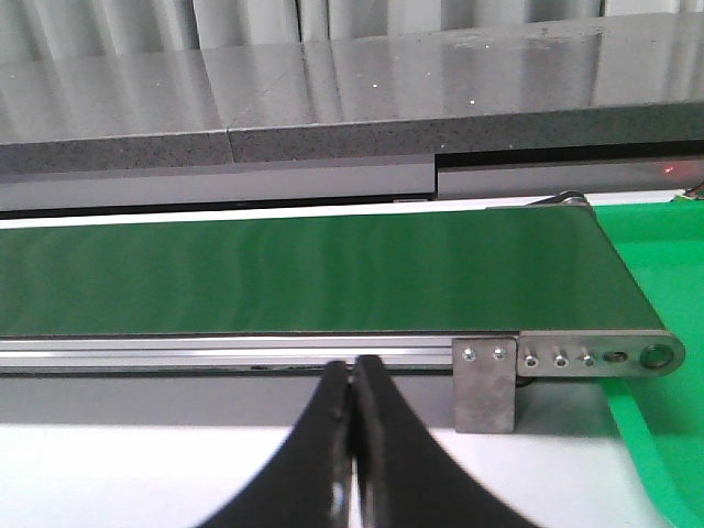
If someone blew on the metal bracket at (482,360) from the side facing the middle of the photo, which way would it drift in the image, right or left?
right
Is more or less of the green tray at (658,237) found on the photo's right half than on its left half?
more
